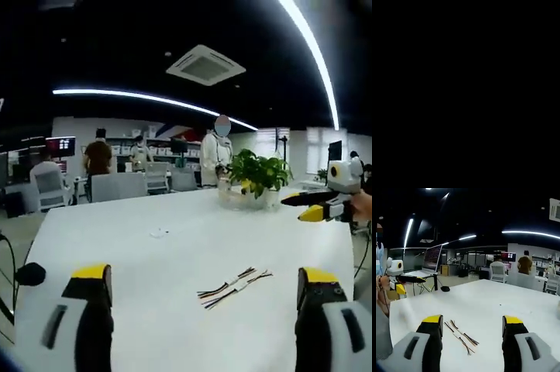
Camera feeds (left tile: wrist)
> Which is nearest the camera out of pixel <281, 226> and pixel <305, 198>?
pixel <305, 198>
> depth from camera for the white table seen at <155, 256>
0.408 m
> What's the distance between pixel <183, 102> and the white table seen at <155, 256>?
4.586 m
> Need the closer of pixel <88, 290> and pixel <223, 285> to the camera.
pixel <88, 290>
